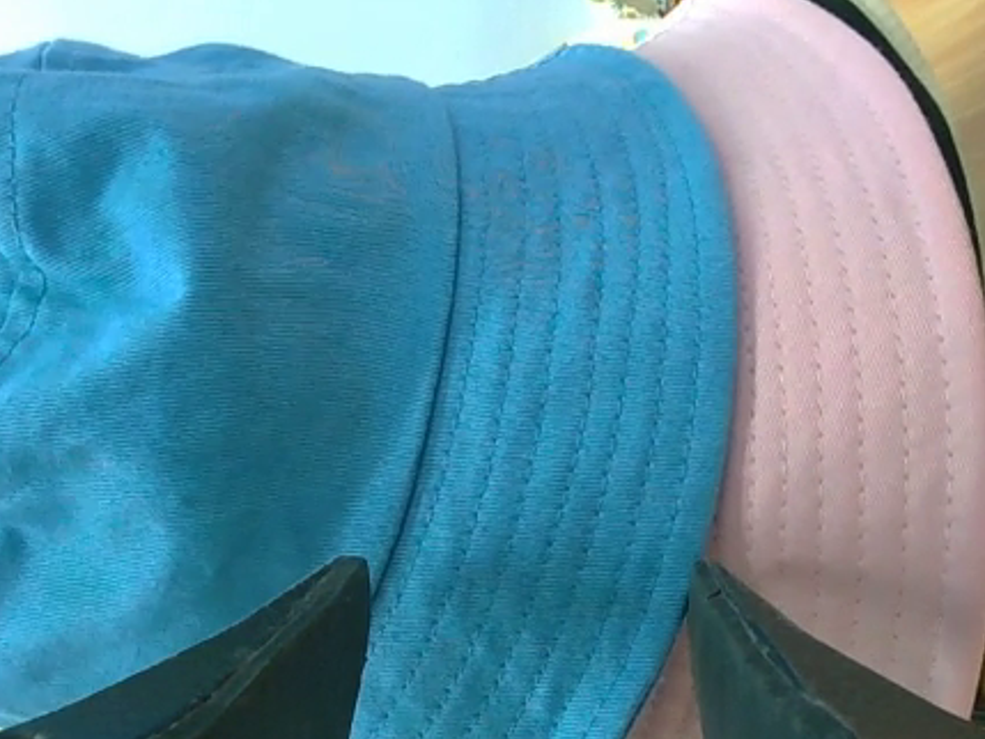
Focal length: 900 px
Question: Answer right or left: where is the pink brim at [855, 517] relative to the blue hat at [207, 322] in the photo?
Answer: Right

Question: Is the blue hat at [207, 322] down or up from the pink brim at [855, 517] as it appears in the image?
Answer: Up

